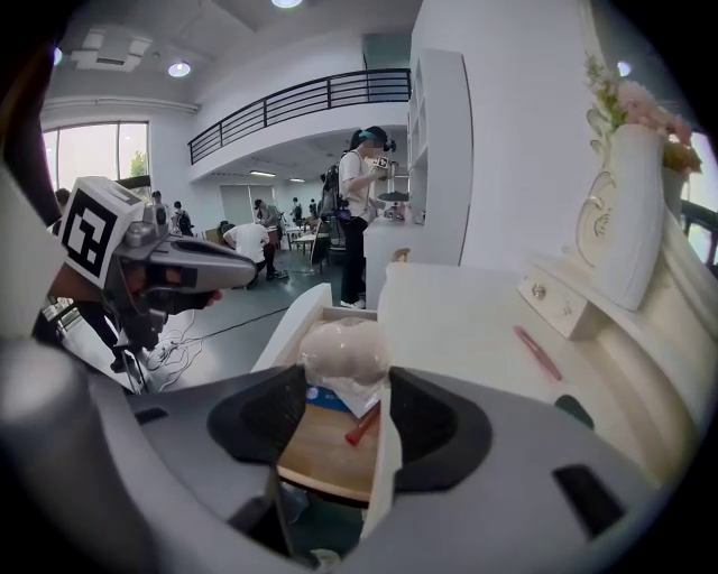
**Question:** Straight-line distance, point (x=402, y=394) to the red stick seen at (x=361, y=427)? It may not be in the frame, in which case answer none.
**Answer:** 0.224 m

